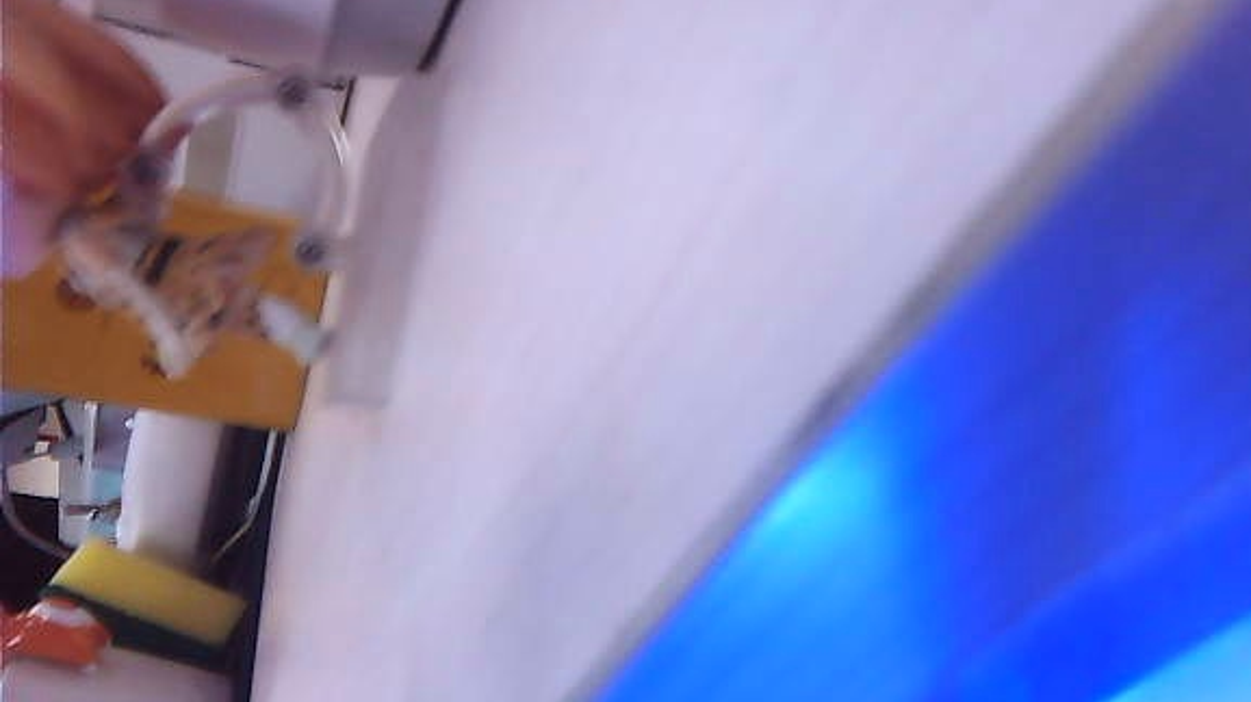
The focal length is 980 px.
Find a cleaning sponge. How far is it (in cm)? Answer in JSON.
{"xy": [161, 609], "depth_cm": 39.8}
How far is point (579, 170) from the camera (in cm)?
9.0
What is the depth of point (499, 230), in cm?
11.7
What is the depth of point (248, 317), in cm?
18.4
